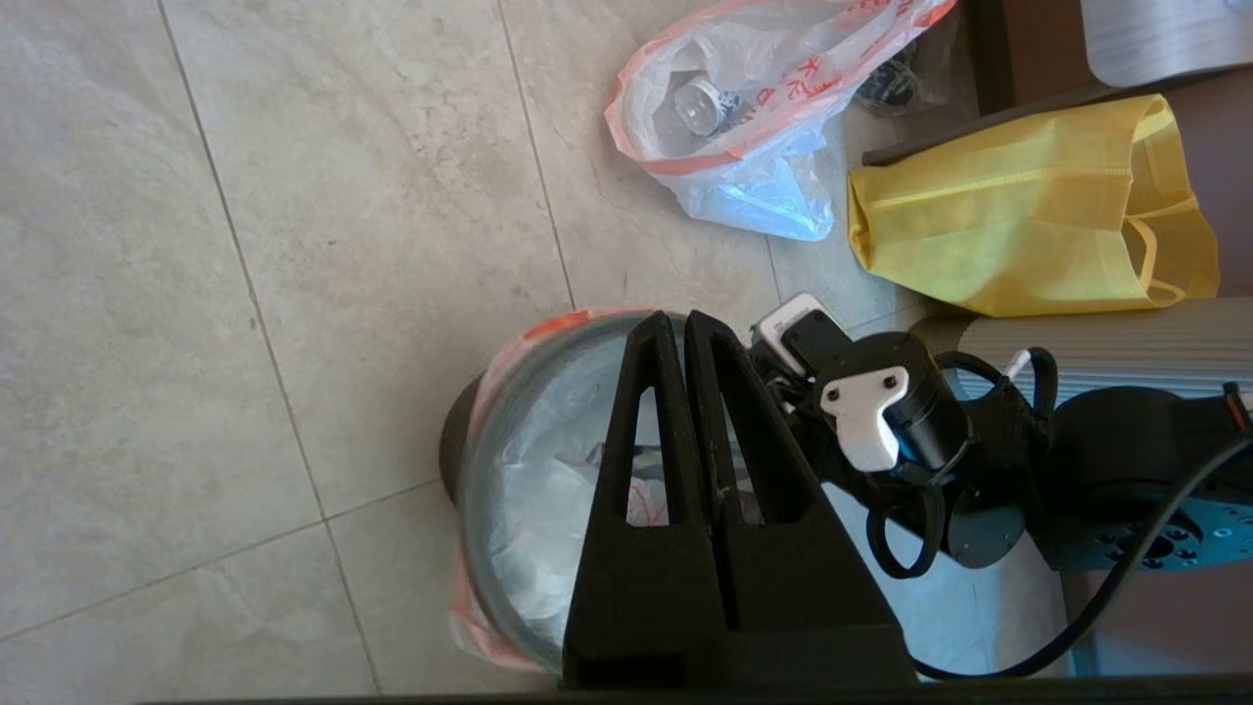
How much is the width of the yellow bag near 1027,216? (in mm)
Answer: Roughly 248 mm.
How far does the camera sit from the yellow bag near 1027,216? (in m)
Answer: 0.760 m.
